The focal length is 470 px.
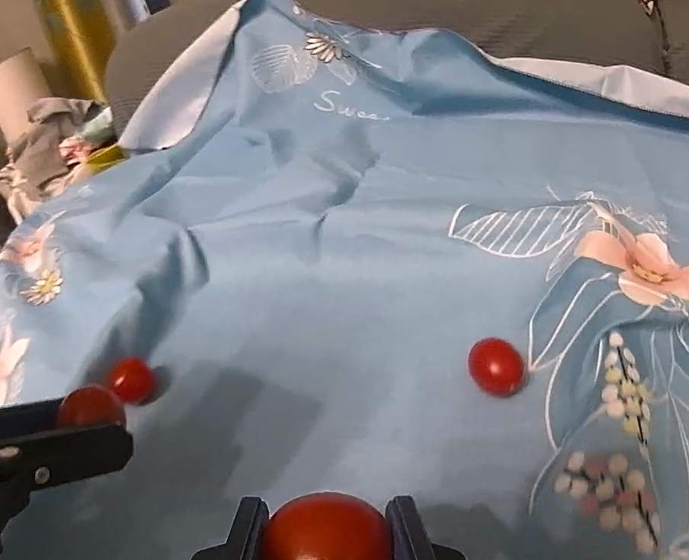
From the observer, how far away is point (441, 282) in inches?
10.82

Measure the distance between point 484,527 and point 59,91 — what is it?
1355 millimetres

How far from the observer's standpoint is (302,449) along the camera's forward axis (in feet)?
0.680

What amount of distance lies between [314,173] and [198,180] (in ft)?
0.530

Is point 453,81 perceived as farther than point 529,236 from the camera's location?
Yes

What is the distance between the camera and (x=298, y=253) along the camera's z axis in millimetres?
313

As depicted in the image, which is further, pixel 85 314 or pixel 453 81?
pixel 453 81

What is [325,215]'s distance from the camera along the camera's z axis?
0.305m

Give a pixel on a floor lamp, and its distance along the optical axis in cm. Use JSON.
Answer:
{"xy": [12, 88], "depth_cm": 86.9}

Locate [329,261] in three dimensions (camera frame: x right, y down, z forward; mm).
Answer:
(-10, -12, 307)

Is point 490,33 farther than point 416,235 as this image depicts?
Yes

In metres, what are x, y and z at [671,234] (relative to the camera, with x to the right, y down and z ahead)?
(0.226, -0.045, 0.272)

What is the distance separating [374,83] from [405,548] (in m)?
0.518

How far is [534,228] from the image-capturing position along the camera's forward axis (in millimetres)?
268

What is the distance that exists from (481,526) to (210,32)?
60.2cm

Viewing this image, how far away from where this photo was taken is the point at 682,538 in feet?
0.439

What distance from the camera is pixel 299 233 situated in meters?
0.310

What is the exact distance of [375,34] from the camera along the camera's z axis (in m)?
0.466
